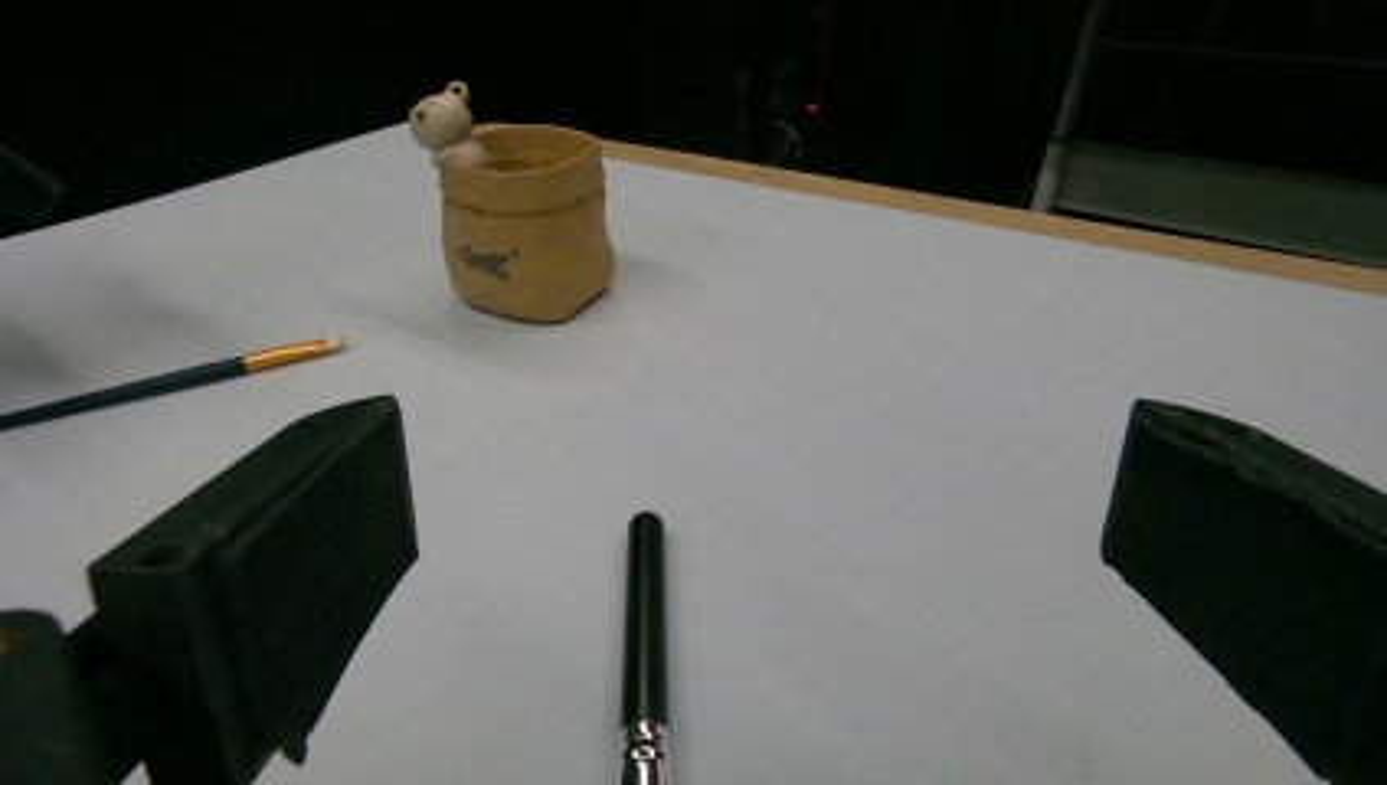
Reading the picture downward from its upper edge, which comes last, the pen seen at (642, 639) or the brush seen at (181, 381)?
the pen
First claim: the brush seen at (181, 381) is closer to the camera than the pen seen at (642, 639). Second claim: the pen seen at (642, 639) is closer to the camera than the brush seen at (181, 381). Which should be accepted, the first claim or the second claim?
the second claim
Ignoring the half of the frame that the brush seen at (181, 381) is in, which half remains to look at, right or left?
right
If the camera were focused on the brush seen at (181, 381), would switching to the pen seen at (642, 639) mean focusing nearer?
yes
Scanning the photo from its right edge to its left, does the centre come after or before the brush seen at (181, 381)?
before
